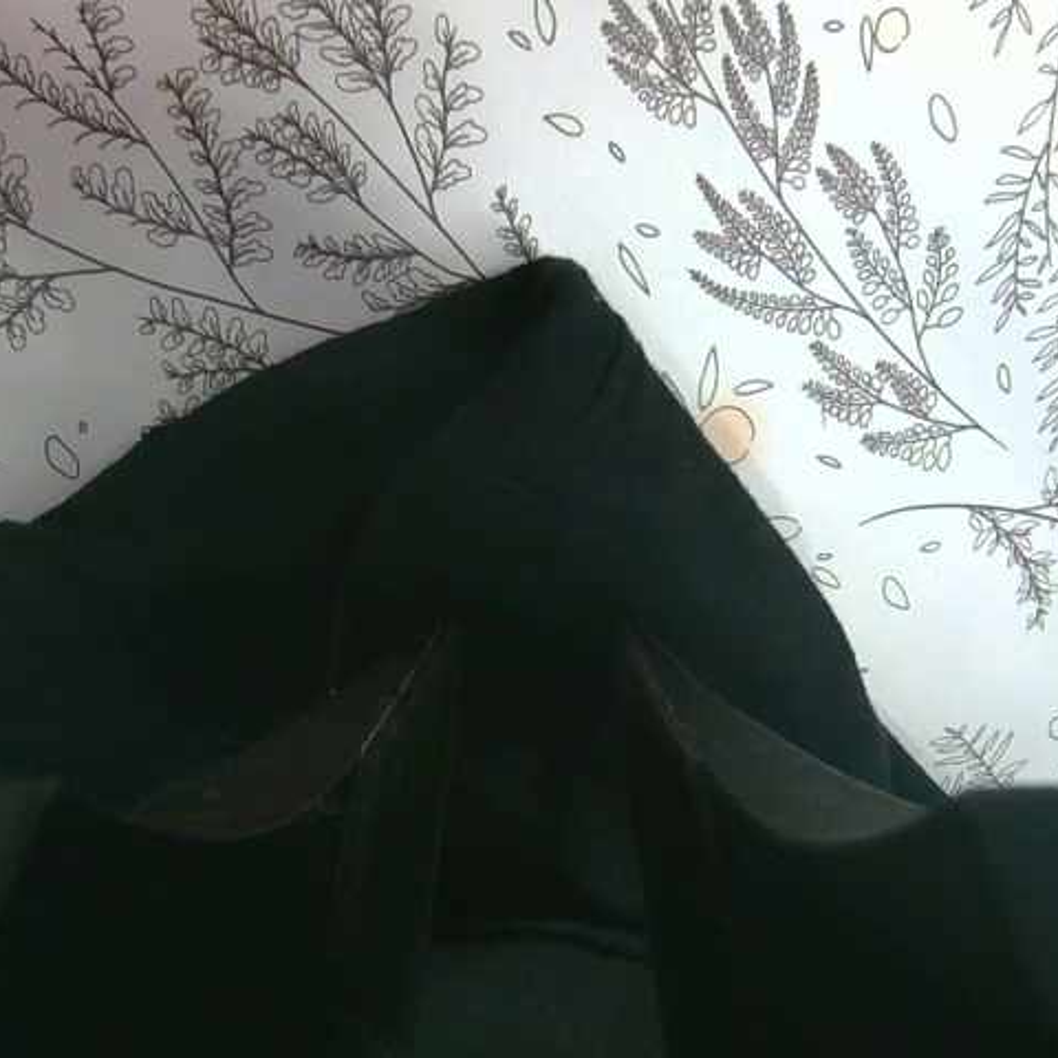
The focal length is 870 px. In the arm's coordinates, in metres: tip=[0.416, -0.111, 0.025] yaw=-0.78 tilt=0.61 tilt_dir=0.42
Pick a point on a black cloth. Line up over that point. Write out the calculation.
Black cloth: at (479, 461)
Going straight down, the gripper lands at: (530, 641)
Gap right in the picture ≈ -0.008 m
Gap up in the picture ≈ 0.033 m
Picture right, in the arm's axes = (cos(yaw), sin(yaw)) = (cos(-0.78), sin(-0.78)) = (0.711, -0.703)
Picture up, in the arm's axes = (-sin(yaw), cos(yaw)) = (0.703, 0.711)
Move = gap right * picture right + gap up * picture up = -0.008 * (0.711, -0.703) + 0.033 * (0.703, 0.711) = (0.018, 0.029) m
Goal = tip + move = (0.416, -0.111) + (0.018, 0.029) = (0.434, -0.082) m
Distance to move = sqrt(0.018^2 + 0.029^2) = 0.034 m
Already lined up (within 0.02 m)? 0.034 >= 0.02, so no
